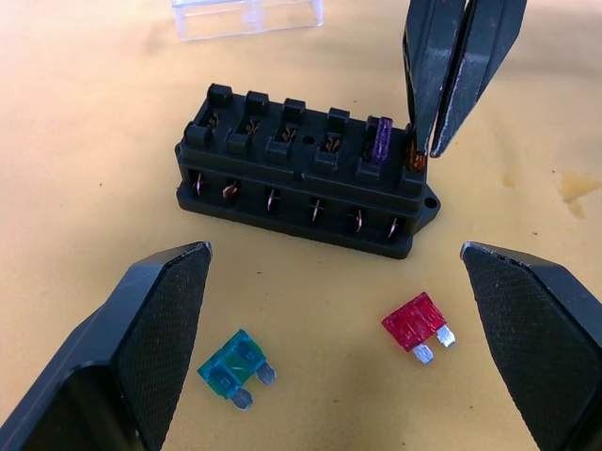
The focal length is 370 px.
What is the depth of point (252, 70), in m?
0.217
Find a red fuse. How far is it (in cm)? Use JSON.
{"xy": [418, 323], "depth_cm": 12.5}
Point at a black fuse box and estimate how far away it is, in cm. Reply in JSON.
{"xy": [301, 193], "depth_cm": 14.1}
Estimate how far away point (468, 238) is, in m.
0.148
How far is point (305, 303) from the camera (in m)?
0.135
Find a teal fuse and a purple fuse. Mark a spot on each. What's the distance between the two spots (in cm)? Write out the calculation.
Teal fuse: pixel (232, 368), depth ~ 11.8 cm
Purple fuse: pixel (378, 141), depth ~ 13.4 cm
Difference in the image plane ~ 9.0 cm
Depth difference = 13.4 - 11.8 = 1.6 cm
Total distance = sqrt(difference in the image plane**2 + depth difference**2) = sqrt(9.0**2 + 1.6**2) = 9.1 cm
